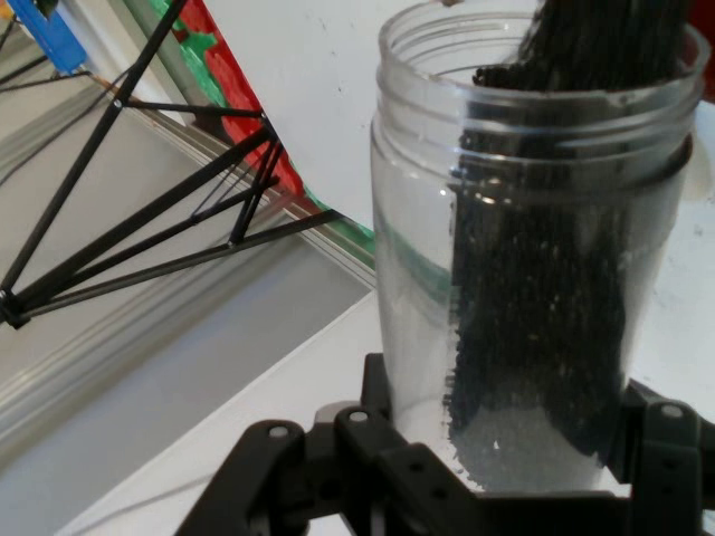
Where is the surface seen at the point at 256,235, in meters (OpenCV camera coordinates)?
(-0.133, -0.043, 0.884)

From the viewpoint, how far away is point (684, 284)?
0.362 metres

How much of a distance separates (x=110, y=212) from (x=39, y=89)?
116.5cm

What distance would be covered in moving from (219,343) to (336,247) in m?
0.240

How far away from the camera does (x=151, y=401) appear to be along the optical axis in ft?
3.315

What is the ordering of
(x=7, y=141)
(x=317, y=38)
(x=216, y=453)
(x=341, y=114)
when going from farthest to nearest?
(x=7, y=141) > (x=216, y=453) > (x=341, y=114) > (x=317, y=38)

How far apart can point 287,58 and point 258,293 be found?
1.818 ft

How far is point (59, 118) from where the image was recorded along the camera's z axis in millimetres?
2260

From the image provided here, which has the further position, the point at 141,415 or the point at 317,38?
the point at 141,415

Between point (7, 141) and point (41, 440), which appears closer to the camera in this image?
point (41, 440)

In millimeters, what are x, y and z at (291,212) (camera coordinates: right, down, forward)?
(-117, -96, 1175)

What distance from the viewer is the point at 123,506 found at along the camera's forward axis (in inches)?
34.11

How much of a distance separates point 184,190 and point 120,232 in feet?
0.338

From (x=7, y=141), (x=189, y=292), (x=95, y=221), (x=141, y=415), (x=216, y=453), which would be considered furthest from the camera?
(x=7, y=141)

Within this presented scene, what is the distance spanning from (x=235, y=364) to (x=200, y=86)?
0.535 m

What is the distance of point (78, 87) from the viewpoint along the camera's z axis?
7.924 ft

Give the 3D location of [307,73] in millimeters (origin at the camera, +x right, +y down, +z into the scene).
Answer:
(-46, -179, 623)

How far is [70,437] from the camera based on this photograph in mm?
1008

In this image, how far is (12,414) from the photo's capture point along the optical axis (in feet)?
3.430

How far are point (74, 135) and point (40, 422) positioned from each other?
1.288m

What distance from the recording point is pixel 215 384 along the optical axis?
3.246 ft

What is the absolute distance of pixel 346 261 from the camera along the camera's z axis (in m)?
1.030
